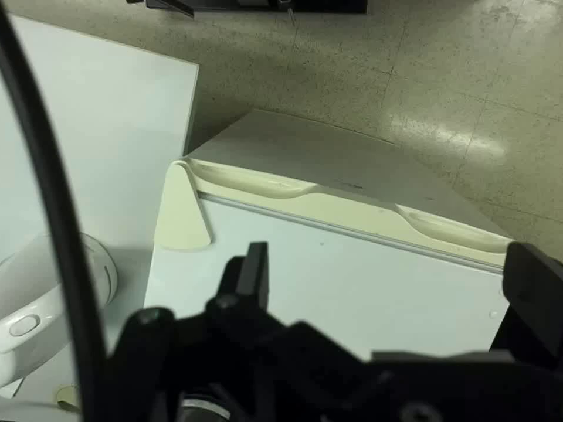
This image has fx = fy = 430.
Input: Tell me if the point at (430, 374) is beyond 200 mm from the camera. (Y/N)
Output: N.
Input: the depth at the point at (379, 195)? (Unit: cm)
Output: ~63.2 cm.
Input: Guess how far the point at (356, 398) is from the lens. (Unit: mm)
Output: ~76 mm.
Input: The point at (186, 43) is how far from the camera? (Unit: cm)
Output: ~151.2 cm.
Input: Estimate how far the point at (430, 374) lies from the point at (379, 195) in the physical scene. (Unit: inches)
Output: ~21.9 in.
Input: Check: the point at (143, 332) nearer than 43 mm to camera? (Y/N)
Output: N.
